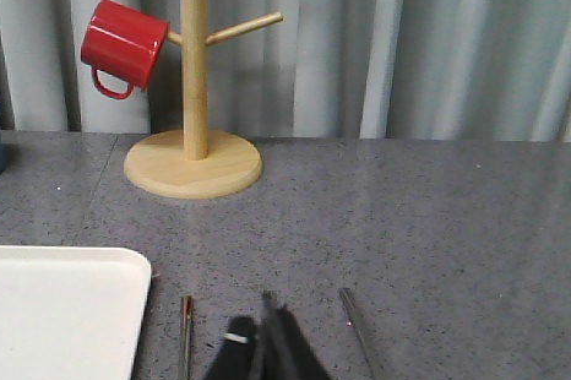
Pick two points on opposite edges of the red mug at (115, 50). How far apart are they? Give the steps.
True size ≈ 7.2 cm
Edges: (83, 38), (155, 65)
Size in pixels = √((155 − 83)² + (65 − 38)²) = 77 px
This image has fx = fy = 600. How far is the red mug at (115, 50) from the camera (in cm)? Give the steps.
Depth = focal length × true size ÷ size in pixels = 600 × 7.2 ÷ 77 = 56.1 cm
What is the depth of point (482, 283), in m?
0.500
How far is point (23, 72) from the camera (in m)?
0.694
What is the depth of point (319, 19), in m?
0.673
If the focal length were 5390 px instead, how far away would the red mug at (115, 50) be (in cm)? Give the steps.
Depth = focal length × true size ÷ size in pixels = 5390 × 7.2 ÷ 77 = 504.0 cm
